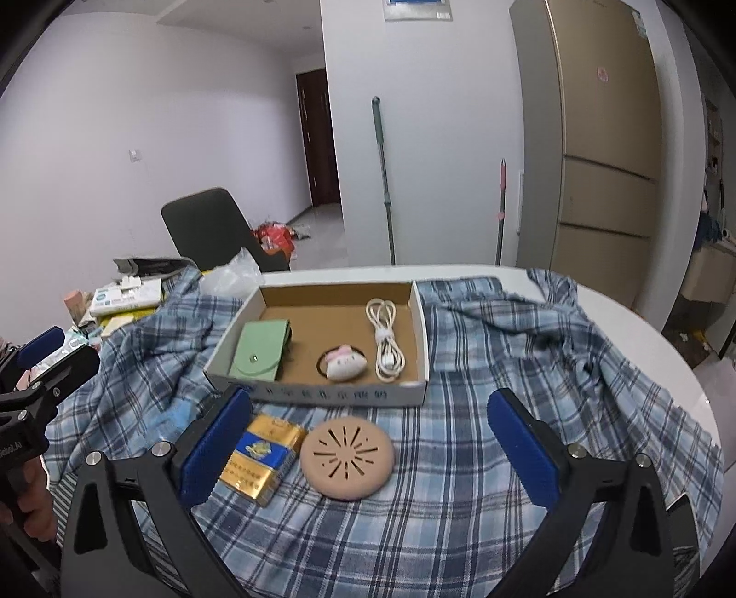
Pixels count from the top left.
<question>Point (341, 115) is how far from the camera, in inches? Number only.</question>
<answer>45.4</answer>
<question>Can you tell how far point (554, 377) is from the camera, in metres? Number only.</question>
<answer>0.268</answer>
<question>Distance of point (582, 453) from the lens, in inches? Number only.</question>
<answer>2.2</answer>
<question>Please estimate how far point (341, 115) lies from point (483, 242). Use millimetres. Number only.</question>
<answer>978</answer>
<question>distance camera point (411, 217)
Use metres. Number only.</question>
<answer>1.384</answer>
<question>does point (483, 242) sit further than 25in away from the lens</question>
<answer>Yes</answer>
